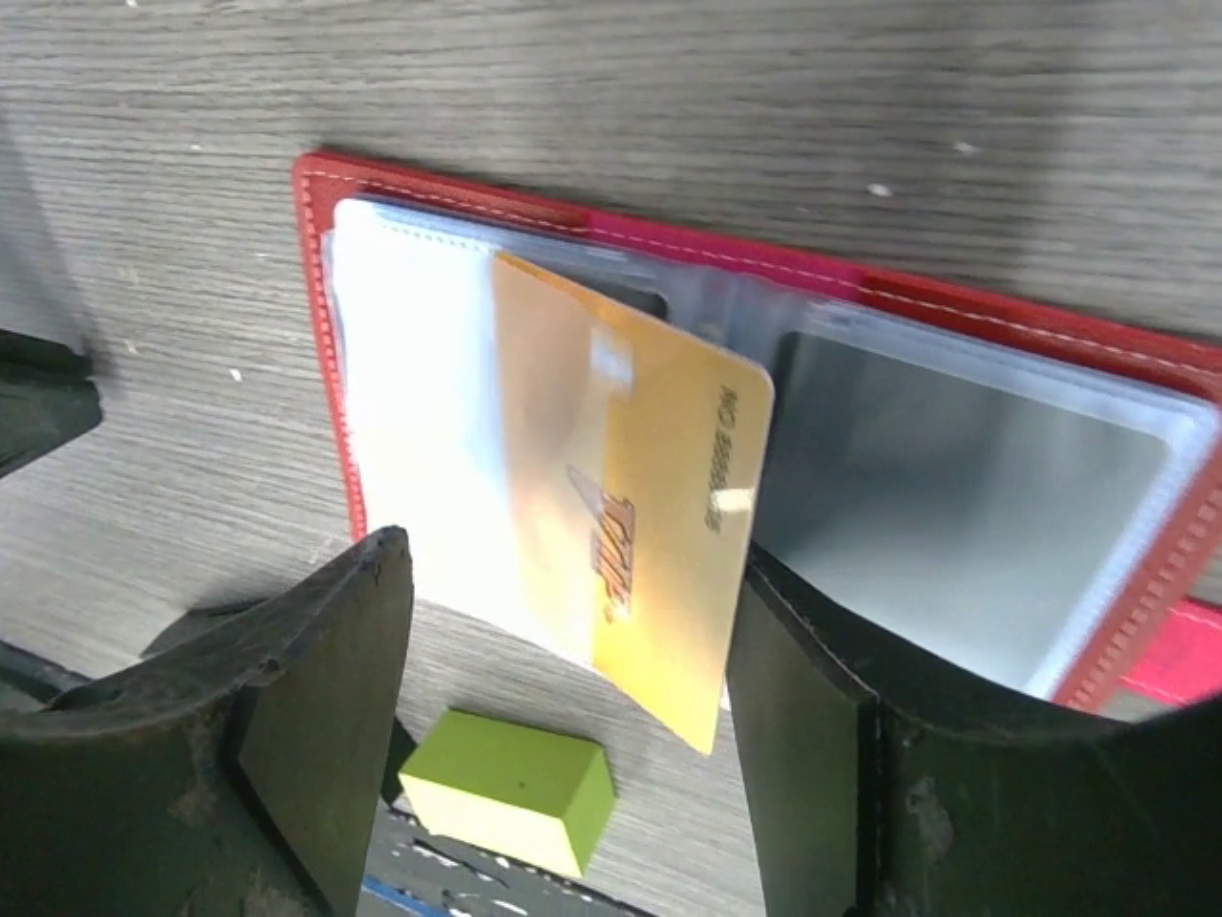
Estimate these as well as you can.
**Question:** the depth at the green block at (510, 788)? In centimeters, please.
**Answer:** 21.0 centimeters

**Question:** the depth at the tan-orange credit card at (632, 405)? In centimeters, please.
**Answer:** 12.8 centimeters

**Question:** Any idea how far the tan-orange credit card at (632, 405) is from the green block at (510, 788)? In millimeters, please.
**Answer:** 126 millimeters

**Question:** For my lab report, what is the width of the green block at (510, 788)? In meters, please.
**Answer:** 0.033 meters

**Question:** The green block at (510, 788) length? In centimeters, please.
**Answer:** 5.6 centimeters

